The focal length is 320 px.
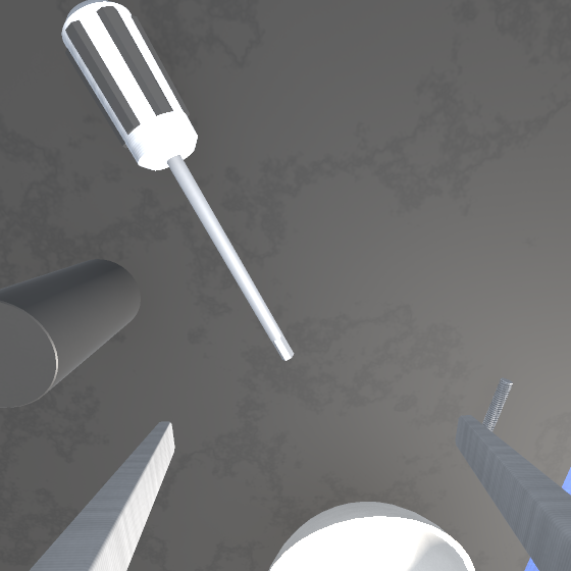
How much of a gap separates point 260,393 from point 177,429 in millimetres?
43

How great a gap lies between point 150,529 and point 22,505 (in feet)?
0.204

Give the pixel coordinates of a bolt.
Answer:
[497,404]

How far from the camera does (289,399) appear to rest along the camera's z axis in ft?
0.482

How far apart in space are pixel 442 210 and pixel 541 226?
0.141ft

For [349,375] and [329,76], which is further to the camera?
[349,375]

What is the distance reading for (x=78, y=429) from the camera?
14.7cm

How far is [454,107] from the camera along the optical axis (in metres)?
0.118

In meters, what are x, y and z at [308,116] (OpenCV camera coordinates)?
(0.008, -0.062, 0.117)

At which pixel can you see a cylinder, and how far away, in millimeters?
[59, 324], 84 millimeters

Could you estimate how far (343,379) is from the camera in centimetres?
14.5

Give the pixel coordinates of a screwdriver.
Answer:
(149, 117)

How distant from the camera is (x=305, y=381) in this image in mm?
145

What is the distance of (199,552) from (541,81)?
26.2cm

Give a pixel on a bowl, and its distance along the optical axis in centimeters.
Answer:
(370,542), 16.6 centimeters

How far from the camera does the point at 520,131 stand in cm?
12.1

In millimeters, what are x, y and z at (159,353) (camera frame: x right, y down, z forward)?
(-55, 29, 139)

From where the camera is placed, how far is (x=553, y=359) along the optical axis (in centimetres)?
14.7

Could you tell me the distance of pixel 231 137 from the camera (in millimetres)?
118

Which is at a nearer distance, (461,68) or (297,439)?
(461,68)
